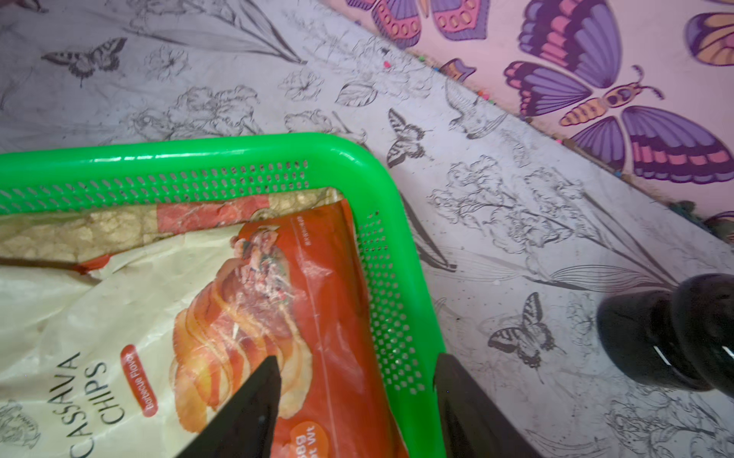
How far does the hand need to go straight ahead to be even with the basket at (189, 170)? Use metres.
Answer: ~0.132 metres
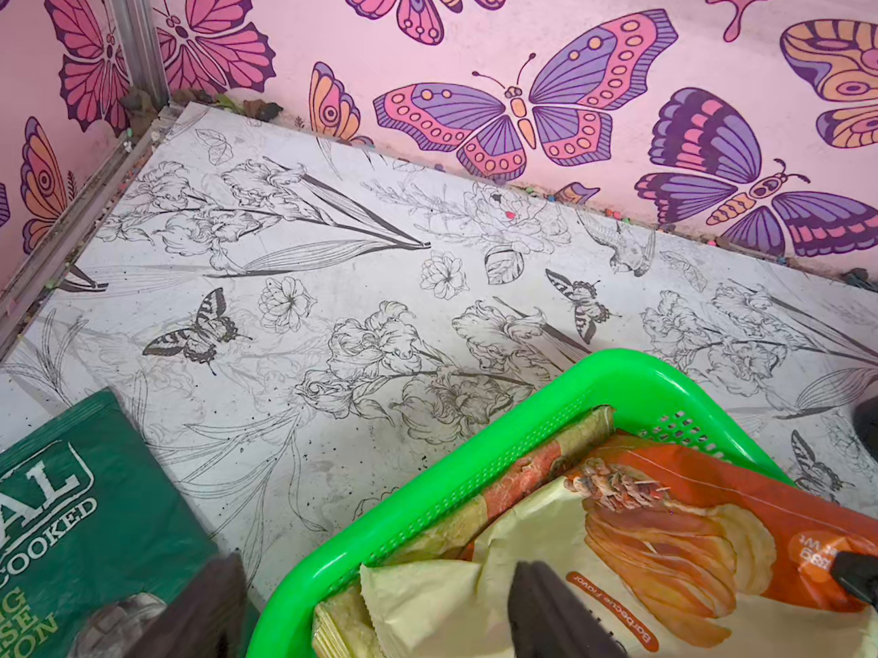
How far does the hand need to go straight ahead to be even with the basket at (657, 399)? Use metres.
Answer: ~0.230 metres
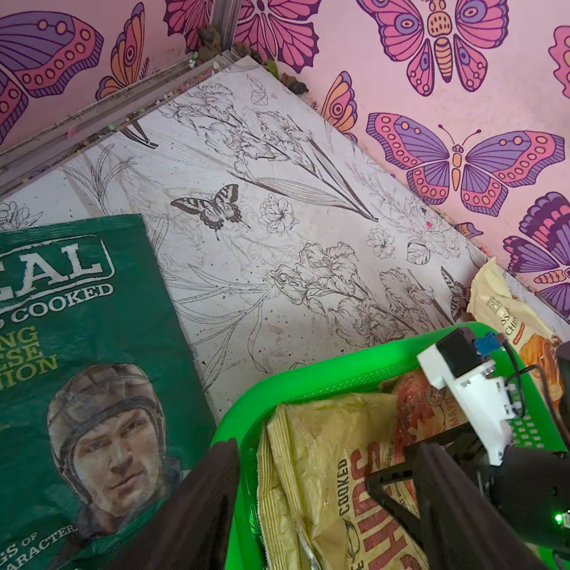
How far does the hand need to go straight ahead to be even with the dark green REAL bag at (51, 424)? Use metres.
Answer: ~0.100 metres
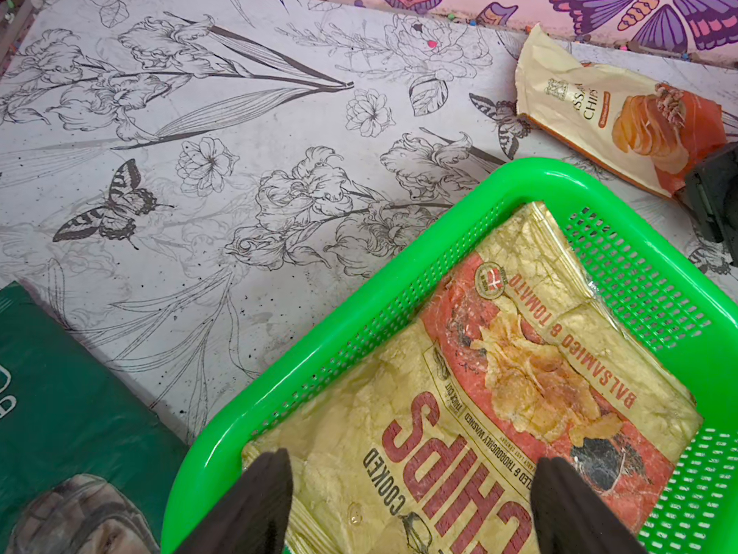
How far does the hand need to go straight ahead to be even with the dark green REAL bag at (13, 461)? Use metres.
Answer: ~0.114 metres
